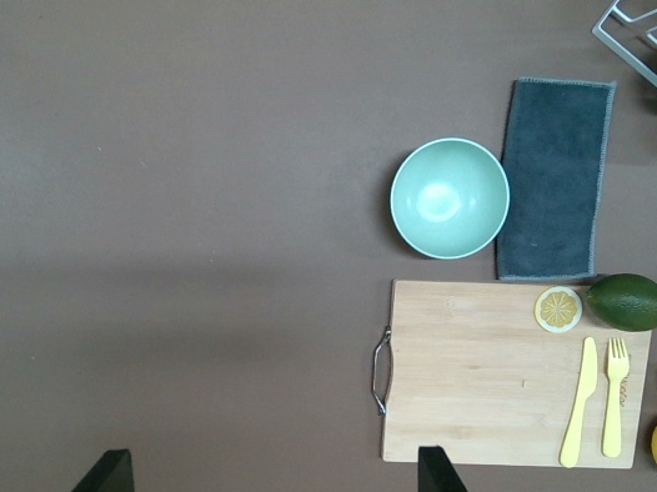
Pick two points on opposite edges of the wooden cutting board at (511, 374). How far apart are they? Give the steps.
True size ≈ 32.2 cm
Edges: (392, 370), (643, 379)
Apparent size = √((643 − 392)² + (379 − 370)²) = 251 px
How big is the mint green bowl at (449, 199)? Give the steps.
True size ≈ 13.4 cm
Edges: (406, 241), (492, 156)
Apparent size = √((492 − 406)² + (241 − 156)²) = 121 px
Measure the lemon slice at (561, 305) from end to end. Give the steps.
True size ≈ 5.8 cm
Edges: (541, 326), (575, 292)
Apparent size = √((575 − 541)² + (326 − 292)²) = 48 px
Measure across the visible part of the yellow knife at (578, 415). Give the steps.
True size ≈ 16.7 cm
Edges: (568, 466), (594, 341)
Apparent size = √((594 − 568)² + (466 − 341)²) = 128 px
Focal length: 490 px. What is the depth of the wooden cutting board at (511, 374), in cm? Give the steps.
Depth = focal length × true size ÷ apparent size = 490 × 32.2 ÷ 251 = 62.9 cm
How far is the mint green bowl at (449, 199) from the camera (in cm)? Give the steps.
Depth = focal length × true size ÷ apparent size = 490 × 13.4 ÷ 121 = 54.3 cm
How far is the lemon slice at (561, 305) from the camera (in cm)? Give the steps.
Depth = focal length × true size ÷ apparent size = 490 × 5.8 ÷ 48 = 59.2 cm
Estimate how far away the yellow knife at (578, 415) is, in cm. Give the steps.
Depth = focal length × true size ÷ apparent size = 490 × 16.7 ÷ 128 = 63.9 cm
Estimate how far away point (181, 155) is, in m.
0.577
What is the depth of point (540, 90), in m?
0.568
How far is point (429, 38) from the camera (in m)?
0.562
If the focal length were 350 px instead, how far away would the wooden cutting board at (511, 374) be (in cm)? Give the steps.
Depth = focal length × true size ÷ apparent size = 350 × 32.2 ÷ 251 = 44.9 cm
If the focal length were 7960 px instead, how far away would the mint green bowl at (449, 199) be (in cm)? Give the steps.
Depth = focal length × true size ÷ apparent size = 7960 × 13.4 ÷ 121 = 881.5 cm
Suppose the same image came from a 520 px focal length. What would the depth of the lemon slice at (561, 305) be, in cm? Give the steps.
Depth = focal length × true size ÷ apparent size = 520 × 5.8 ÷ 48 = 62.8 cm
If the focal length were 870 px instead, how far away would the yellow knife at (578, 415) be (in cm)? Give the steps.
Depth = focal length × true size ÷ apparent size = 870 × 16.7 ÷ 128 = 113.5 cm
